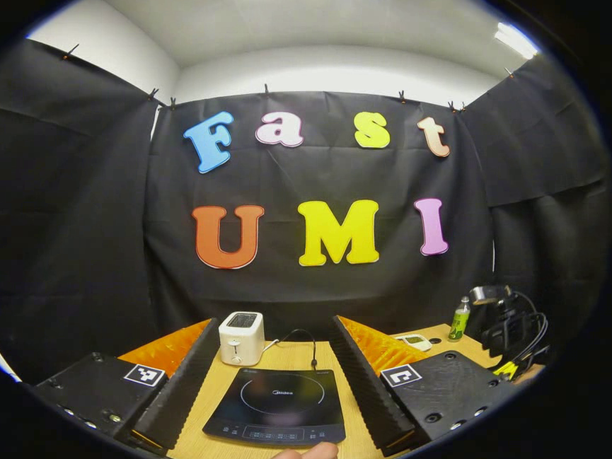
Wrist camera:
The estimated distance from the surface at [245, 233] to the surface at [279, 119] is 0.635 metres.
The camera sees the surface at [279, 119] at a depth of 0.968 metres.
The 3D distance between the surface at [373, 143] and the surface at [214, 265] comes to 0.961 metres.
Seen from the camera, the surface at [214, 265] lies at a depth of 0.868 metres.
The range from the camera to the surface at [245, 233] is 0.894 metres.
Relative to the camera, the surface at [188, 135] sits at a depth of 0.910 metres.
From the viewpoint of this photo, the surface at [373, 143] is 0.985 metres away.
